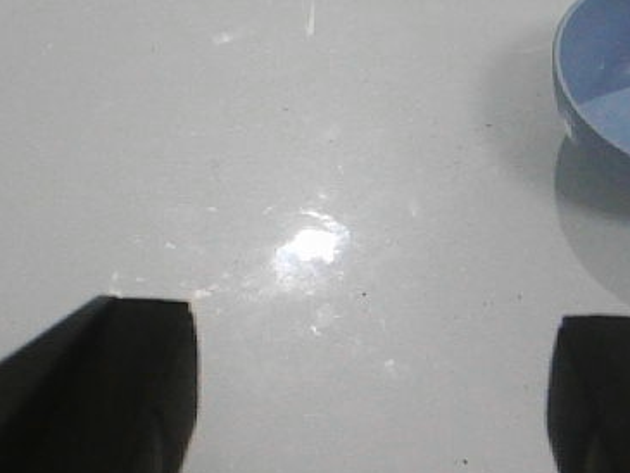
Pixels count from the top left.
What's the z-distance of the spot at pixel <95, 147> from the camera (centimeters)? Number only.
44.8
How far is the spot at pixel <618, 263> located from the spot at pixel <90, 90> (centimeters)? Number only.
29.1
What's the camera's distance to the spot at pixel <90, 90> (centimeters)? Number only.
46.9
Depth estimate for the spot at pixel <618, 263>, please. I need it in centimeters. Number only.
39.7
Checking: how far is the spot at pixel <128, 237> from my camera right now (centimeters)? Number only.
41.8
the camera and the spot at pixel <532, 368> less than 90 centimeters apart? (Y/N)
Y
